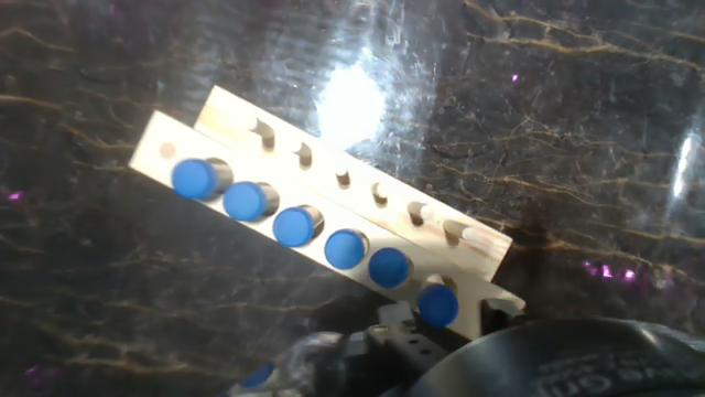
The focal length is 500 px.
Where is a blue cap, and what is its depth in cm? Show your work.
Location: (390, 266)
Endpoints: (374, 253), (402, 281)
Size in pixels = √((402 - 374)² + (281 - 253)²) = 40 px
Real size ≈ 2.1 cm
Distance from the camera = focal length · real size / size in pixels = 500 · 2.1 / 40 = 26.2 cm
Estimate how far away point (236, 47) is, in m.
0.357
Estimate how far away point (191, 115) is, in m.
0.360
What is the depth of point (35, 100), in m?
0.358
